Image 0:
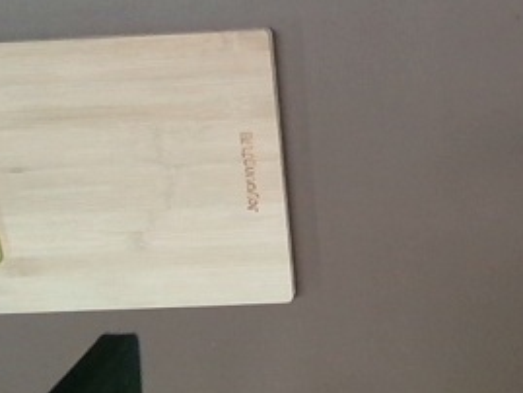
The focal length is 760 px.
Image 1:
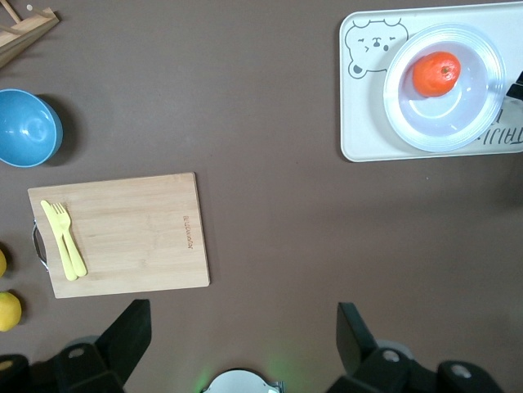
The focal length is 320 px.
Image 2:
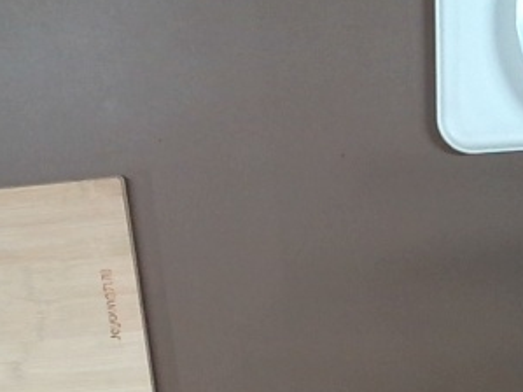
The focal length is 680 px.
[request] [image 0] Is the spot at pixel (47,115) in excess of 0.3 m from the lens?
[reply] yes
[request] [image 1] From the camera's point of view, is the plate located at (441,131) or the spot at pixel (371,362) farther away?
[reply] the plate located at (441,131)
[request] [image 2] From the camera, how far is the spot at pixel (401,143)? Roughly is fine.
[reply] 0.62 m
